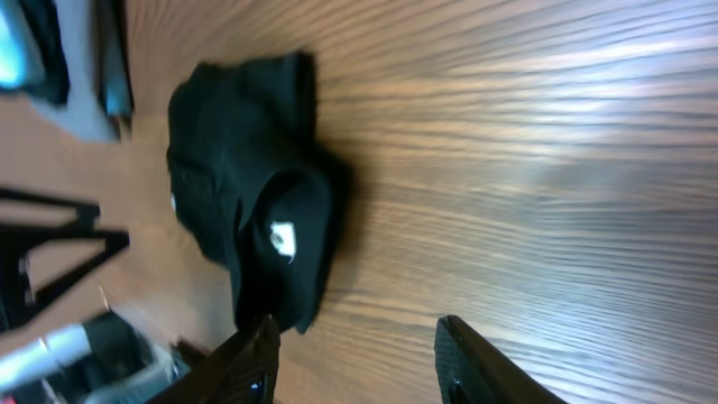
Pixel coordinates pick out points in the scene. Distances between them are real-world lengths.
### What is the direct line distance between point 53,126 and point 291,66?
About 79.7 centimeters

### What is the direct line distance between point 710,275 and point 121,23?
About 60.7 centimeters

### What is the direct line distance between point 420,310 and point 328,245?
About 8.5 centimeters

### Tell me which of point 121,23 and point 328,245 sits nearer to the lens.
Point 328,245

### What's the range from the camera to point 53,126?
About 78.0 centimeters

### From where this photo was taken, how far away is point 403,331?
About 28.8 centimeters

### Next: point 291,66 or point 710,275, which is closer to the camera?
Point 710,275

